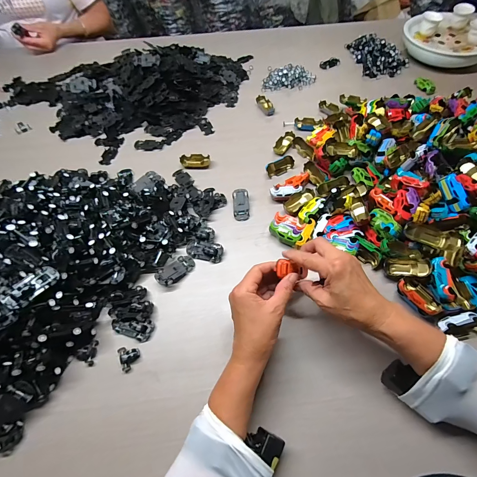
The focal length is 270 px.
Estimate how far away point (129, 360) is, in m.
0.381
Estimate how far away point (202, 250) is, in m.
0.463
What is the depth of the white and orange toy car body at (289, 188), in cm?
53.2
